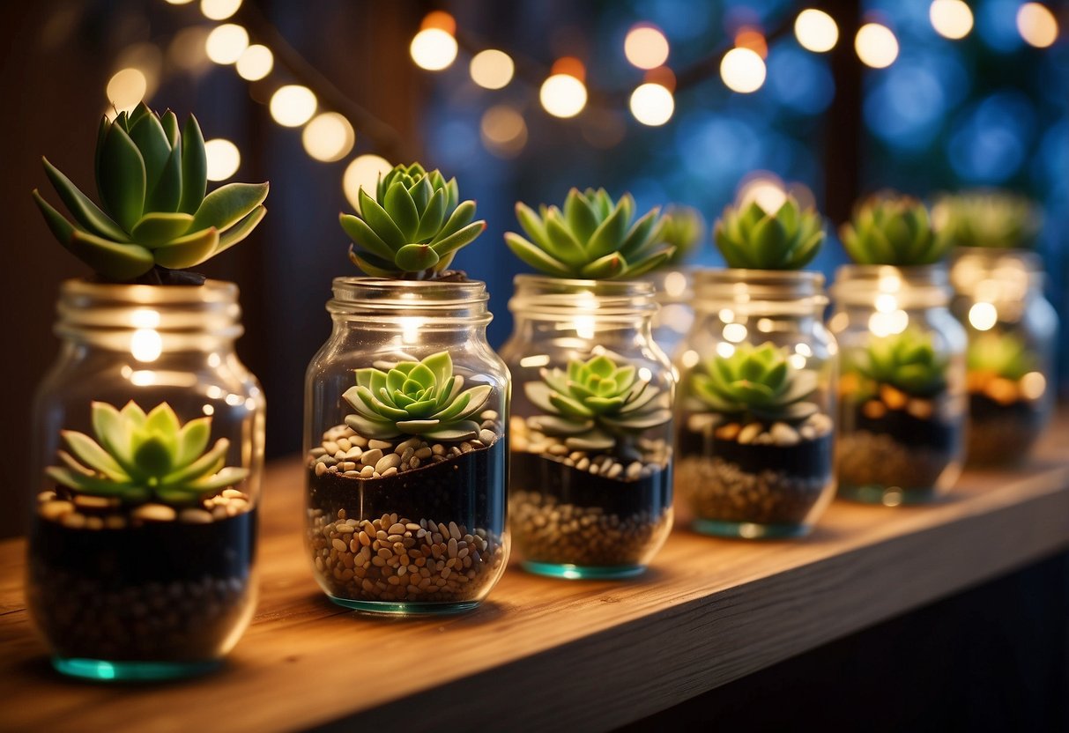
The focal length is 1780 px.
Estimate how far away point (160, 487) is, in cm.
62.5
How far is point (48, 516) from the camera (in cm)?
62.5
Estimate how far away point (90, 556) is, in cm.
61.6
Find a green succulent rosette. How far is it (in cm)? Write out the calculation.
Position in the image: (151, 203)
Edge pixels: (38, 205), (266, 196)
Apparent size = √((266 − 38)² + (205 − 196)²) = 228 px
Physical size ≈ 8.3 cm
Distance from the camera = focal length × physical size / apparent size = 1780 × 8.3 / 228 = 64.8 cm
